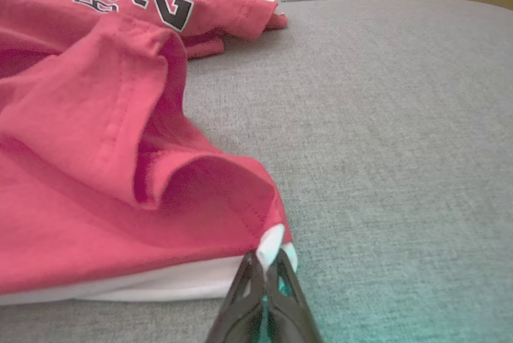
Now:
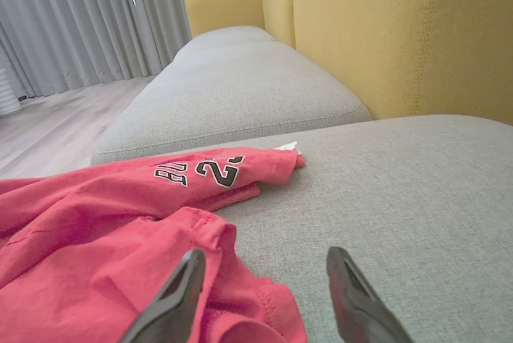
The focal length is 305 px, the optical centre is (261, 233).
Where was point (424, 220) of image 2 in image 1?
[430, 89]
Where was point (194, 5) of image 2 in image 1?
out of view
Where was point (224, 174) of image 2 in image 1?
[172, 9]
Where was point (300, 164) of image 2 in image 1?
[280, 24]
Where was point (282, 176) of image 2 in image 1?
[254, 25]
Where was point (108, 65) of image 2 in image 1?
out of view
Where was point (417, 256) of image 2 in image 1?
[418, 126]
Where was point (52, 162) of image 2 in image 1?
out of view
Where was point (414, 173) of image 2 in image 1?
[420, 42]
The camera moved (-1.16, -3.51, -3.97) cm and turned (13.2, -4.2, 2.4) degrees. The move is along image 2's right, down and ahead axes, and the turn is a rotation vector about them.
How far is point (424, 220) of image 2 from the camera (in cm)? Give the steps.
Match in image 1: (430, 89)
Lens distortion: small
Corrected for the turn = (430, 89) rotated by (-13.2, 4.2, -2.4) degrees = (441, 157)
Shift in y = 157 - 220 = -63 px
Pixels from centre = 157 - 233 = -76 px
Depth = (focal length × move down - pixels from centre × move ahead) / shift = (305 × (-3.51) - (-76) × (-3.97)) / (-63) = (-1070.55 - 301.72) / (-63) = -1372.27 / (-63) = 21.8 cm
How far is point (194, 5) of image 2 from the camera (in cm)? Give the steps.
Match in image 1: out of view, so can't triangulate
Estimated depth ≈ 223.7 cm
